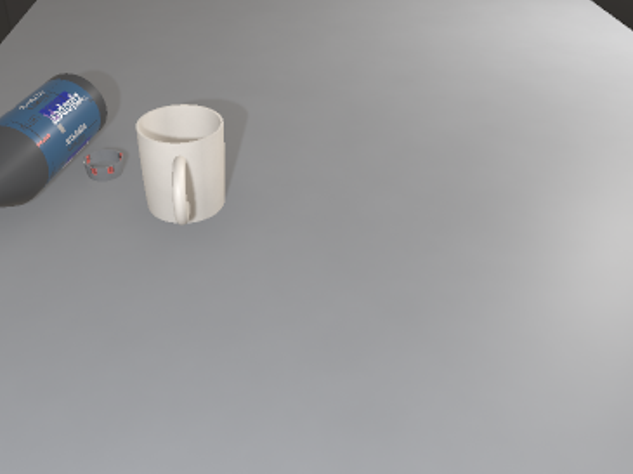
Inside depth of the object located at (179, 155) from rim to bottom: 2.9 in
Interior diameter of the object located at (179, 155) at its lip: 2.6 in
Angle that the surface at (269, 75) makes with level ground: 0 deg
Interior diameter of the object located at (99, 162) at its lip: 1.3 in
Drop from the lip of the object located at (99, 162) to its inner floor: 0.4 in
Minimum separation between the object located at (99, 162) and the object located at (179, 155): 1.7 in
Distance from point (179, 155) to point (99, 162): 5.7 in
